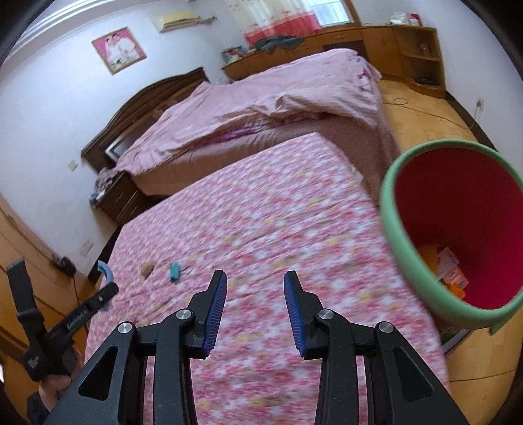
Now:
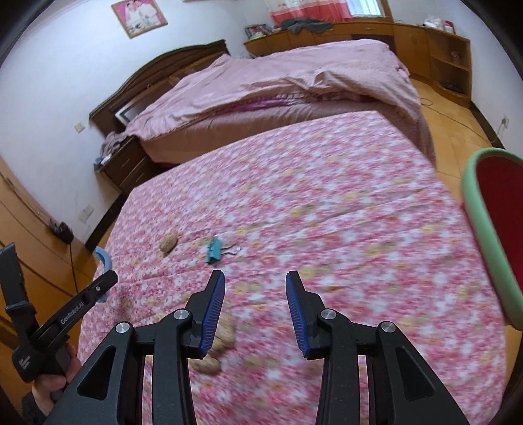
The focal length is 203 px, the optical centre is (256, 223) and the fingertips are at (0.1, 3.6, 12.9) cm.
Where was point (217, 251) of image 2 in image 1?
[176, 272]
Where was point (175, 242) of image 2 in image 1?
[151, 268]
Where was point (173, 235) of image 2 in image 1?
[149, 263]
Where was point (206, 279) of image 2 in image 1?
[169, 293]
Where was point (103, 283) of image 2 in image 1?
[105, 294]
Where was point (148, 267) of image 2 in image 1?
[134, 288]
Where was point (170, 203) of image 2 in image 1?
[149, 238]
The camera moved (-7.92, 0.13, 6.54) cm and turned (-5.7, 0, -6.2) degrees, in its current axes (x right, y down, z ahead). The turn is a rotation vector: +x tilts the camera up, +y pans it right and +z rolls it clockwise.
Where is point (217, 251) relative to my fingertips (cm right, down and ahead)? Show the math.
In image 1: (176, 272)
Lens distortion: too large to triangulate
Depth by eye ≈ 20.7 cm
Right of the camera = (x - centre x) × depth / focal length = (217 - 256) × 20.7 / 203 = -4.0 cm
Down from the camera = (y - centre y) × depth / focal length = (251 - 223) × 20.7 / 203 = 2.9 cm
From the fingertips = (right, down, depth) - fingertips = (-4.0, 2.9, 20.7) - (0.1, 3.6, 12.9) = (-4.1, -0.7, 7.8) cm
Is that point where the fingertips would close? no
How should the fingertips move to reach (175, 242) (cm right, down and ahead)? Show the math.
In image 1: (151, 268)
Lens distortion: too large to triangulate
Depth by eye ≈ 24.5 cm
Right of the camera ≈ -10.5 cm
Down from the camera ≈ 2.4 cm
From the fingertips = (right, down, depth) - fingertips = (-10.5, 2.4, 24.5) - (0.1, 3.6, 12.9) = (-10.6, -1.2, 11.6) cm
Is that point where the fingertips would close? no
